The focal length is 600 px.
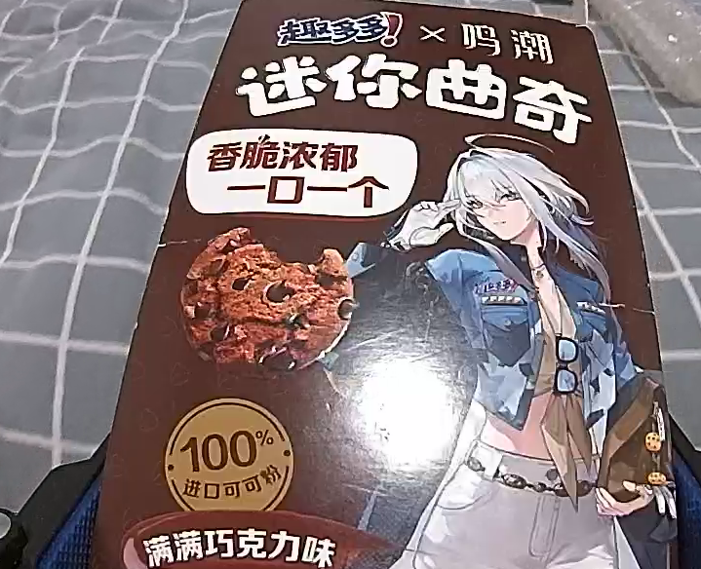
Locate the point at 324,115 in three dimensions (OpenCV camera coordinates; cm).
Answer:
(-0.5, -3.3, 11.6)

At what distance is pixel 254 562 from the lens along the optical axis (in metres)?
0.077

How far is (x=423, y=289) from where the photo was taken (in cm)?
9.7

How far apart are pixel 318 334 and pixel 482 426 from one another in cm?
2.9

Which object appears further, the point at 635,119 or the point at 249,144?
the point at 635,119

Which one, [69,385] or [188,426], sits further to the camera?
[69,385]

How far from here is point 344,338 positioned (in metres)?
0.093

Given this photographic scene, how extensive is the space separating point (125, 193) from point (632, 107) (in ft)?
0.890

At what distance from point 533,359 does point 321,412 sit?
0.111 feet

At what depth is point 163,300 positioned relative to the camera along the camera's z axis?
0.320 ft

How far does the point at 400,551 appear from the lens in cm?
7.8

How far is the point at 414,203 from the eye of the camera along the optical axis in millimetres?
105

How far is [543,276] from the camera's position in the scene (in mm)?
98

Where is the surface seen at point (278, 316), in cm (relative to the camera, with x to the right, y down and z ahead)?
(-1.1, 0.5, 9.5)

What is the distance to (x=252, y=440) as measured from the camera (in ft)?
0.282

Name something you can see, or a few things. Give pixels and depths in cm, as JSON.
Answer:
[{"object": "cookie box", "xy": [396, 329], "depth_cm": 9.3}]

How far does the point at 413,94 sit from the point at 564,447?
75mm

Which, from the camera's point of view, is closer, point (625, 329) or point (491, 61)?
point (625, 329)
